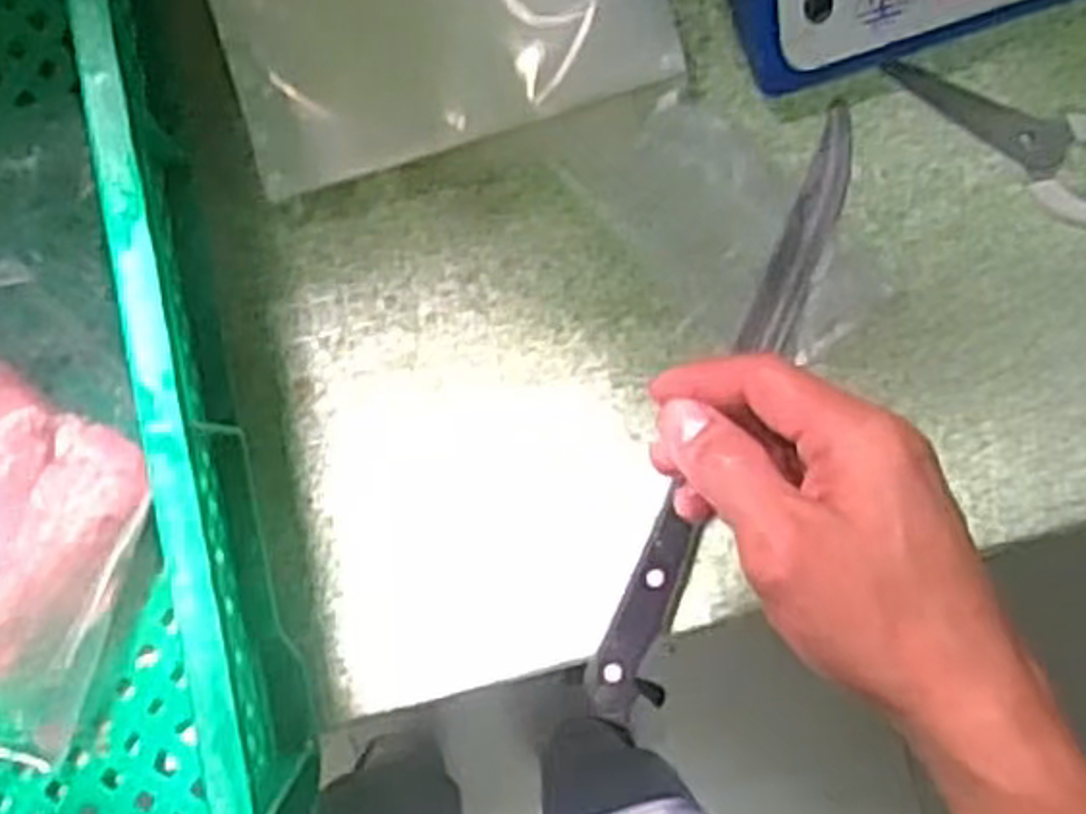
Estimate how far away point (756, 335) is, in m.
0.562
